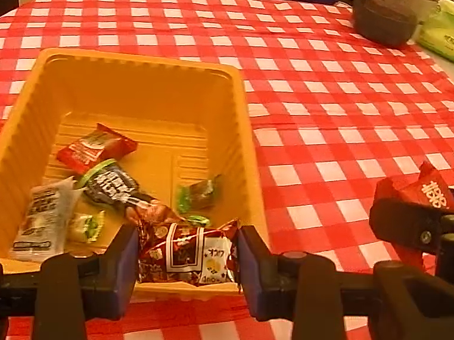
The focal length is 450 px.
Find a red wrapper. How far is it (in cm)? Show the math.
Position in the image: (103, 144)
Edge pixels: (63, 163), (121, 134)
Size in the image = sqrt((121 - 63)**2 + (163 - 134)**2) = 65 px
True size ~ 6.3 cm
Distance = focal length * true size / size in the image = 450 * 6.3 / 65 = 43.6 cm
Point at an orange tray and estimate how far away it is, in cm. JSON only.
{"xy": [186, 112], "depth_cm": 48.8}
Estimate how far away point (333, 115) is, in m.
0.546
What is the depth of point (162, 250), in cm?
14.6
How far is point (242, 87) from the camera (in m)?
0.450
